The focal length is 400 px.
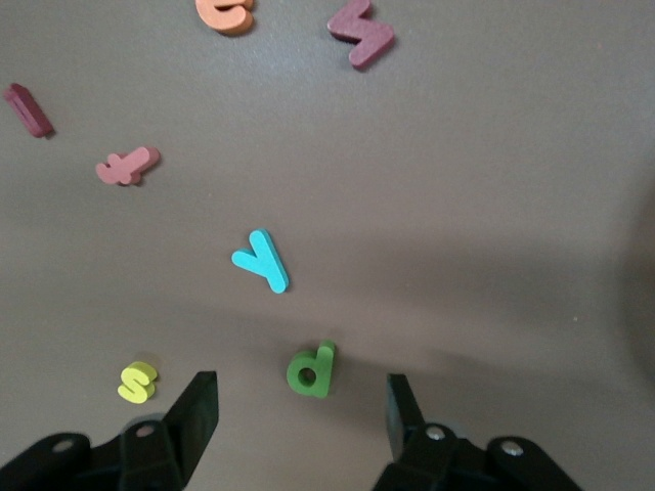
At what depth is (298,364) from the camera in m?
0.220

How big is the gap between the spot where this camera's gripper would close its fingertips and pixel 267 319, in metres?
0.068

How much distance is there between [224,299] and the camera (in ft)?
0.740

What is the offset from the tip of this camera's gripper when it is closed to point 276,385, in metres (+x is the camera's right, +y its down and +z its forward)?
(-0.021, 0.022, 0.069)

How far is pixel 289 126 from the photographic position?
7.76 inches

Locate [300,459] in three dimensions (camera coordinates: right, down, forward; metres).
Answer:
(-0.018, 0.131, 0.242)

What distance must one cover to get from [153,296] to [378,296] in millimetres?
132

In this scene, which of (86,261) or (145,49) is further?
(86,261)

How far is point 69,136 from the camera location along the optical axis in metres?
0.219

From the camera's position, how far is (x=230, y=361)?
0.235m

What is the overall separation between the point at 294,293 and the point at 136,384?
0.384ft

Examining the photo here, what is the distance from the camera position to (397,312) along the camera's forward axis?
210 millimetres

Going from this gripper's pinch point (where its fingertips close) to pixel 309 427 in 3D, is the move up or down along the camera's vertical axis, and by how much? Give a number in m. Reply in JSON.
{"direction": "down", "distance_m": 0.048}

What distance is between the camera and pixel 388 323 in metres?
0.212

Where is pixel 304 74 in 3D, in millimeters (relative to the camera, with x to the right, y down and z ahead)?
(-12, -83, 190)

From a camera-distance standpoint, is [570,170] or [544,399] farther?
[544,399]

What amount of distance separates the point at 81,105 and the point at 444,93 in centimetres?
19.1

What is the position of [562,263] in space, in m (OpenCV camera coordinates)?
(0.112, 0.008, 0.189)

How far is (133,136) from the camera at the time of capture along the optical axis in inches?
8.36

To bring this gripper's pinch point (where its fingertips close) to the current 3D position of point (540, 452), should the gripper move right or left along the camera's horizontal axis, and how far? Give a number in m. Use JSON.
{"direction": "right", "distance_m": 0.066}

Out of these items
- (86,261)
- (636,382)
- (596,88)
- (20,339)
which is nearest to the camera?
(596,88)

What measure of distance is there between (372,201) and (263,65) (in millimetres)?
85

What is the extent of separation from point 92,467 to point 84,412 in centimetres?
19.7

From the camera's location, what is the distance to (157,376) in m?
0.247

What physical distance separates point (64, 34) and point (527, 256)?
0.263 meters

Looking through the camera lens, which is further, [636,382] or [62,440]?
[636,382]

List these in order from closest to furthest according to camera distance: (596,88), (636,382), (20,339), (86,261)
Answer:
(596,88), (636,382), (86,261), (20,339)
